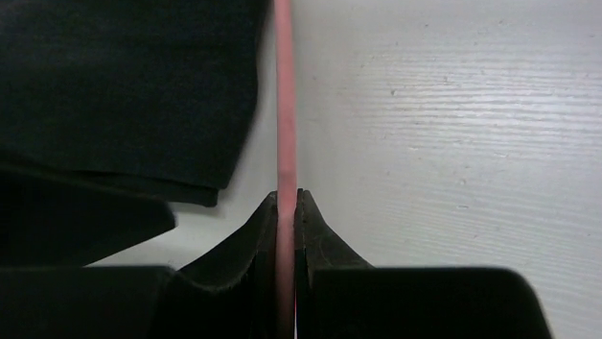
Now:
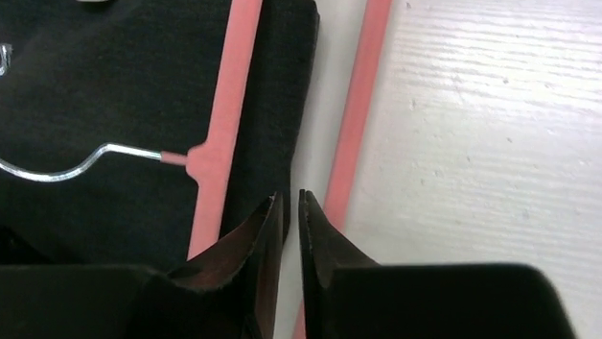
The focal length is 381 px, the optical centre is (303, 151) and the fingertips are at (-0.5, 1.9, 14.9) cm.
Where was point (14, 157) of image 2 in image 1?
[14, 77]
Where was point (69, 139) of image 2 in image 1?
[65, 56]
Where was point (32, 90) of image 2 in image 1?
[34, 16]
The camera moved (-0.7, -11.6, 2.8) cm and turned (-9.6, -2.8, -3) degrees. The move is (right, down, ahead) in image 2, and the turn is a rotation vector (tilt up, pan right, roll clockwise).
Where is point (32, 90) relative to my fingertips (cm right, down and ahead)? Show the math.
In image 1: (34, 16)
Lens distortion: small
With the camera's turn undone = (34, 16) rotated by (9.6, 2.8, 3) degrees = (50, -70)
Disparity in y = -70 - 90 = -160 px
Pixels from centre = -70 - 151 = -221 px
Depth = (focal length * move down - pixels from centre * move ahead) / disparity = (381 * (-11.6) - (-221) * 2.8) / (-160) = (-4419.6 - (-618.8)) / (-160) = -3800.8 / (-160) = 23.8 cm
Right of the camera ≈ -17.3 cm
Down from the camera ≈ -3.9 cm
From the fingertips = (right, down, depth) - fingertips = (-17.3, -3.9, 23.8) - (-0.5, 1.9, 14.9) = (-16.8, -5.8, 8.9) cm
Between the fingers? no
